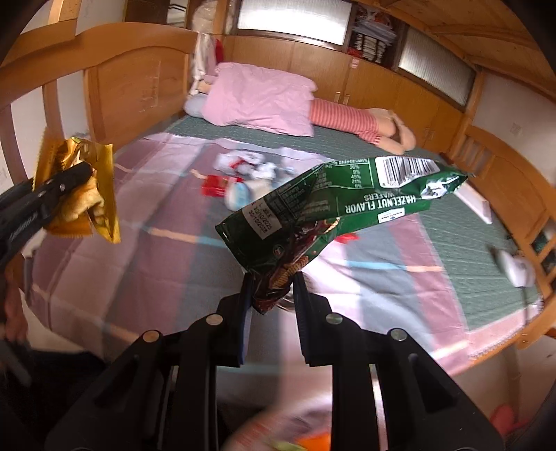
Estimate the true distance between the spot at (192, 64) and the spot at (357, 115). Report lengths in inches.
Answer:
36.1 inches
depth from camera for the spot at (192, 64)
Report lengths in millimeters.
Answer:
809 millimeters
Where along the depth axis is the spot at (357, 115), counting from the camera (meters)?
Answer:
0.984 meters
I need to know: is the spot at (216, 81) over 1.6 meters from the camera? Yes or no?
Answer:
no
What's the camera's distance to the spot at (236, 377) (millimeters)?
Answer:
226 millimeters
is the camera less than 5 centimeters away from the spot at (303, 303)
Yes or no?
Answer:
no
